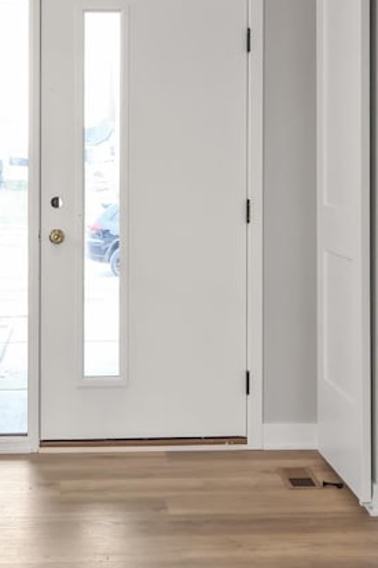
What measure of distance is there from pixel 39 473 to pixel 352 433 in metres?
1.26

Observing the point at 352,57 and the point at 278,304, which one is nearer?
the point at 352,57

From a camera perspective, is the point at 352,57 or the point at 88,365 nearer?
the point at 352,57

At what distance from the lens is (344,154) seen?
13.2 feet

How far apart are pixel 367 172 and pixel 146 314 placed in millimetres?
1301

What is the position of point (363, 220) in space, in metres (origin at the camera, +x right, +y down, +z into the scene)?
(0.62, -0.23, 3.82)

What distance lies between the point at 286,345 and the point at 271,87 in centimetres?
113

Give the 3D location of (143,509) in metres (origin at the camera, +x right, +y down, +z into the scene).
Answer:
(-0.16, 0.79, 3.97)

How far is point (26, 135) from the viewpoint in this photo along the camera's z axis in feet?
15.1

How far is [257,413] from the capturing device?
15.6 ft

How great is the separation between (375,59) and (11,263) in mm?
3338

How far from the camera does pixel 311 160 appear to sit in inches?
184

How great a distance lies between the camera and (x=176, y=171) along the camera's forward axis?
4.61m

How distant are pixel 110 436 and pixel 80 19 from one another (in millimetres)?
1791

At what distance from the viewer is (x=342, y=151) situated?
4.06m

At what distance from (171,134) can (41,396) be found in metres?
1.25

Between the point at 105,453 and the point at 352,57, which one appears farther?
the point at 105,453

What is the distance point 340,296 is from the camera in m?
4.19

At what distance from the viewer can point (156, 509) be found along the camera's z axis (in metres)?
3.97

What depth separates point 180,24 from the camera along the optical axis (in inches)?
179

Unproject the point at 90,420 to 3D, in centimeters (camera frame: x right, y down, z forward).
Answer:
(-42, 57, 472)
